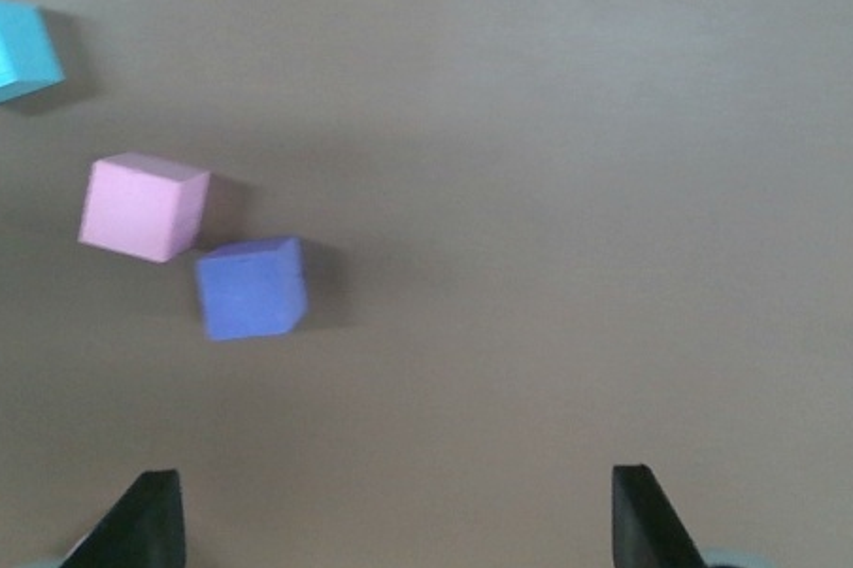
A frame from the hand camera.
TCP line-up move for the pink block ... left 7.8 inches and up 0.9 inches
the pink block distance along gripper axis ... 13.8 inches
